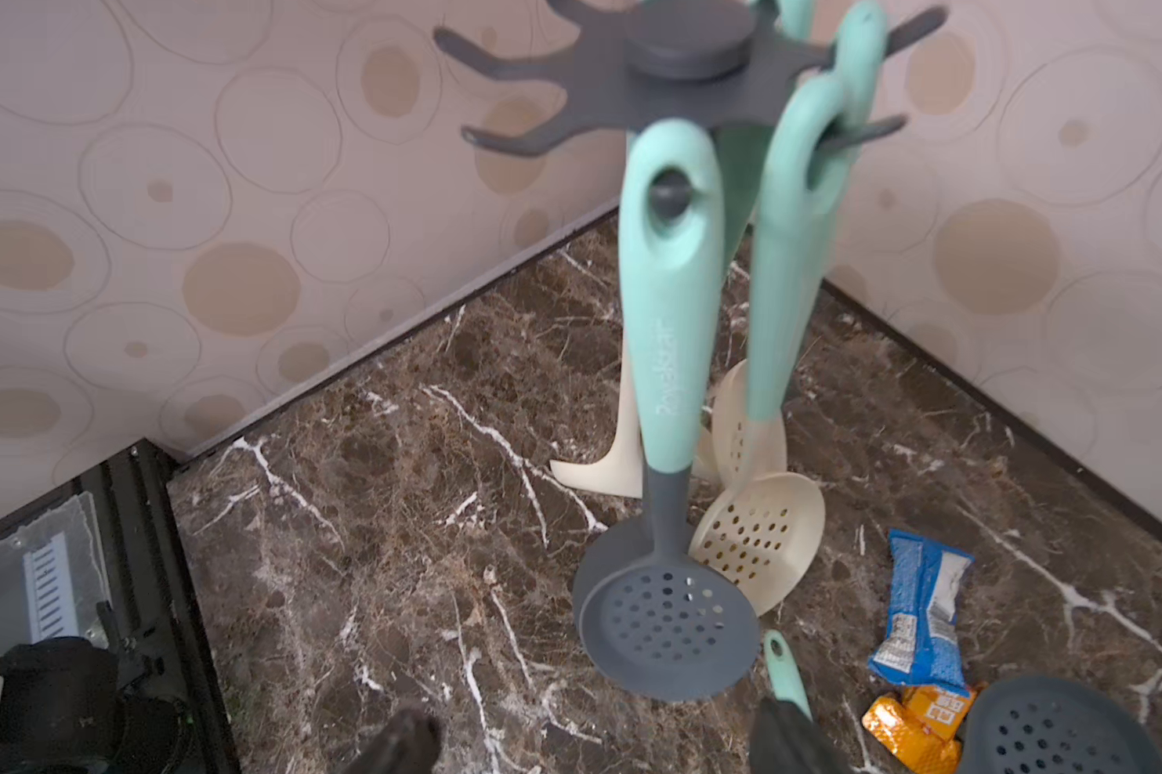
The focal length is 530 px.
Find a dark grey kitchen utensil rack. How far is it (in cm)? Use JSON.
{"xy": [690, 39], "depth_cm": 10.4}
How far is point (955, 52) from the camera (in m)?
0.424
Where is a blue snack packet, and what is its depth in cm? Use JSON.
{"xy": [921, 607], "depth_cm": 40.3}
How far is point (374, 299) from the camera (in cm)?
64.8
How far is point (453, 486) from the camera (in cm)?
52.2
